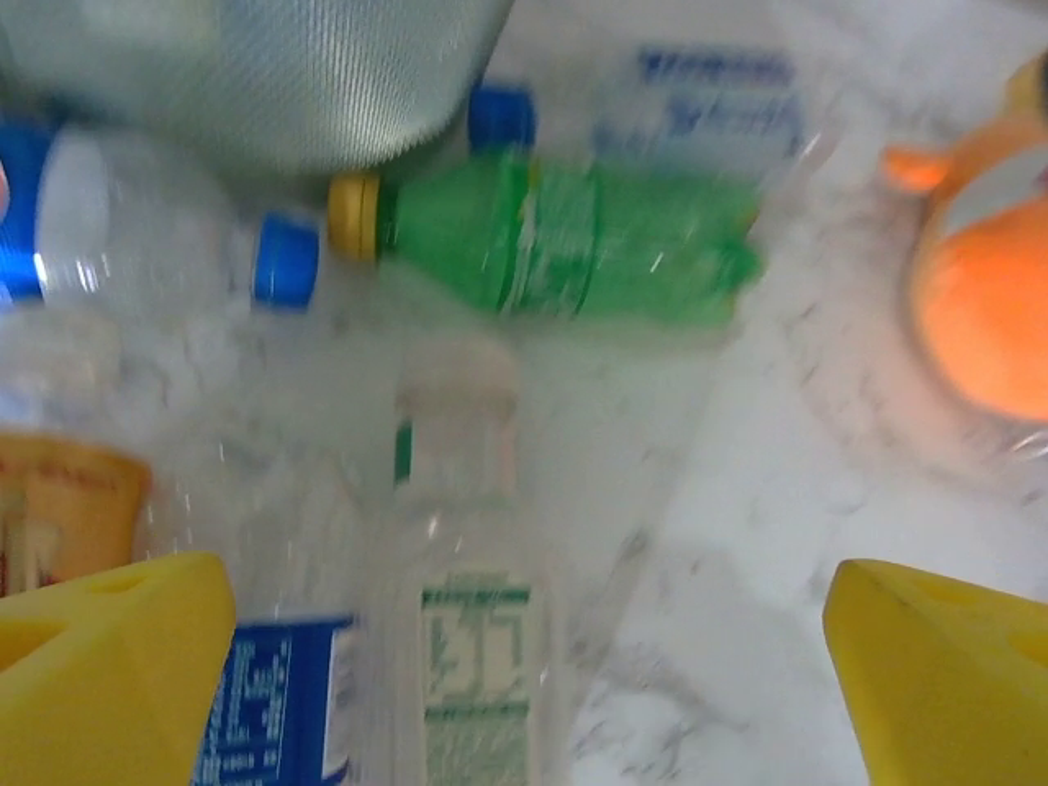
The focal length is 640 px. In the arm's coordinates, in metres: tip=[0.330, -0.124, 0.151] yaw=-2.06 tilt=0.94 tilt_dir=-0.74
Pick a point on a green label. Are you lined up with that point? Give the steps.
Green label: at (467, 623)
Spot straight below the gripper: (431, 610)
Error right in the picture ~ 0.009 m
Error up in the picture ~ -0.003 m
Picture right, in the arm's axes = (cos(yaw), sin(yaw)) = (cos(-2.06), sin(-2.06)) = (-0.470, -0.883)
Picture up, in the arm's axes = (-sin(yaw), cos(yaw)) = (0.883, -0.470)
Move = error right * picture right + error up * picture up = 0.009 * (-0.470, -0.883) + (-0.003) * (0.883, -0.470) = (-0.007, -0.007) m
New position = tip + move = (0.330, -0.124) + (-0.007, -0.007) = (0.323, -0.131) m
Distance to move = sqrt((-0.007)**2 + (-0.007)**2) = 0.010 m
Lined up (within 0.02 m)? 0.010 < 0.02, so yes
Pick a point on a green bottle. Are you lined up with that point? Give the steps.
Green bottle: at (575, 238)
Spot straight below the gripper: (431, 610)
Error right in the picture ~ 0.041 m
Error up in the picture ~ 0.121 m
Picture right, in the arm's axes = (cos(yaw), sin(yaw)) = (cos(-2.06), sin(-2.06)) = (-0.470, -0.883)
Picture up, in the arm's axes = (-sin(yaw), cos(yaw)) = (0.883, -0.470)
Move = error right * picture right + error up * picture up = 0.041 * (-0.470, -0.883) + 0.121 * (0.883, -0.470) = (0.088, -0.093) m
New position = tip + move = (0.330, -0.124) + (0.088, -0.093) = (0.418, -0.217) m
Distance to move = sqrt(0.088**2 + (-0.093)**2) = 0.128 m
Lined up (within 0.02 m)? 0.128 >= 0.02, so no
